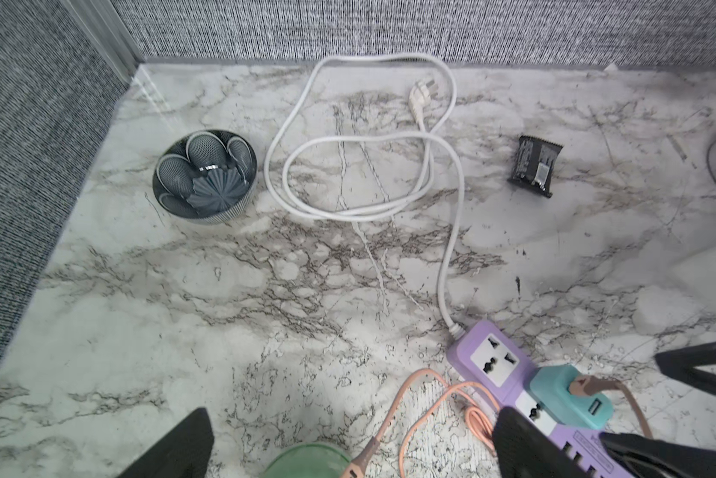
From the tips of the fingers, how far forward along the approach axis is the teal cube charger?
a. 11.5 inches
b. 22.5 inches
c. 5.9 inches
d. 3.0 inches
d. 3.0 inches
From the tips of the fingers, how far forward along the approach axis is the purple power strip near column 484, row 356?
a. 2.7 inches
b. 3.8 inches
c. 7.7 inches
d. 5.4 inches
d. 5.4 inches
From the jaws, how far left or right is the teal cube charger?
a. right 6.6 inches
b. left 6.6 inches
a. right 6.6 inches
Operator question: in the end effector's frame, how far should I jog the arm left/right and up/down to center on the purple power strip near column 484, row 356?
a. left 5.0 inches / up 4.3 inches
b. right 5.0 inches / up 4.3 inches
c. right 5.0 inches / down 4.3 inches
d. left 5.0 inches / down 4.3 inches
c. right 5.0 inches / down 4.3 inches
